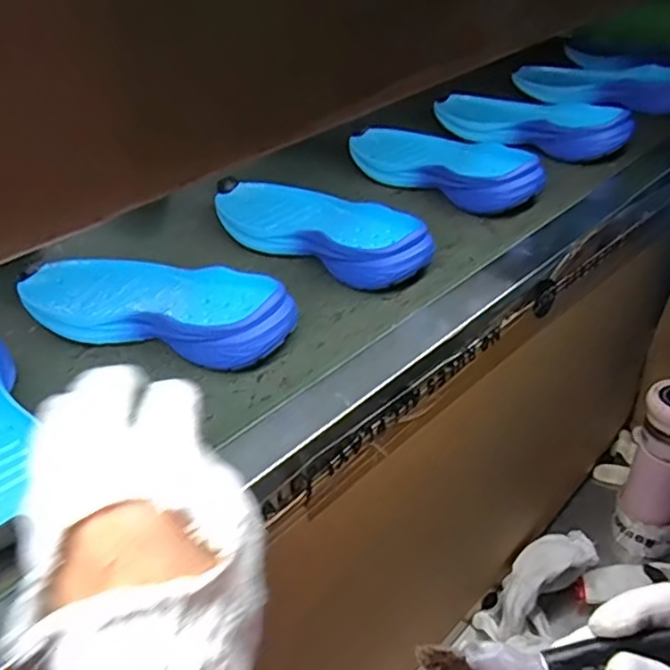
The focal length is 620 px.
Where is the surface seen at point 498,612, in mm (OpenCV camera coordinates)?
(188, 319, 691)

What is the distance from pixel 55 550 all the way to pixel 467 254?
1.351ft

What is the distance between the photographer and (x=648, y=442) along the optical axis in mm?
674

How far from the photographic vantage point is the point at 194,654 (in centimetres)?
23.7

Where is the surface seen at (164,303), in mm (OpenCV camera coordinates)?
(-138, -25, 513)

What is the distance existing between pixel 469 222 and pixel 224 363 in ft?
0.97

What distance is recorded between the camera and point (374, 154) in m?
0.72

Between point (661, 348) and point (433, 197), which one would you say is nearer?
point (433, 197)

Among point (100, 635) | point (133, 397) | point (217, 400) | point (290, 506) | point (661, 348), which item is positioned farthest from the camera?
point (661, 348)

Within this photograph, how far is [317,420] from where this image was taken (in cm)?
40.2

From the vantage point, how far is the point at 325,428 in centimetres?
40.1

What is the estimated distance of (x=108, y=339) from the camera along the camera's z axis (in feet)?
1.65

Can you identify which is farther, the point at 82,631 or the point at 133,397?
the point at 133,397

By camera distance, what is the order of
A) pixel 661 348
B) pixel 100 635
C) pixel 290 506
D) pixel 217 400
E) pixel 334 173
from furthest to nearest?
1. pixel 661 348
2. pixel 334 173
3. pixel 217 400
4. pixel 290 506
5. pixel 100 635

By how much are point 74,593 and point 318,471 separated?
0.18 meters

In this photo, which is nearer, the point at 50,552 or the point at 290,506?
the point at 50,552

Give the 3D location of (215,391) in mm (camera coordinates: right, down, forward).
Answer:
(-85, 40, 444)

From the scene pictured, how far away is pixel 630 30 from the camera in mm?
853

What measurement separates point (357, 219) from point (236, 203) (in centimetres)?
13.9

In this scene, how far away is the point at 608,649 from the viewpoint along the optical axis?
25.4 cm

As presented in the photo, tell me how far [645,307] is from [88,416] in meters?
0.73

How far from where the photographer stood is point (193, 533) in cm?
25.7

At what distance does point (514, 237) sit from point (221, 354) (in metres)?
0.30
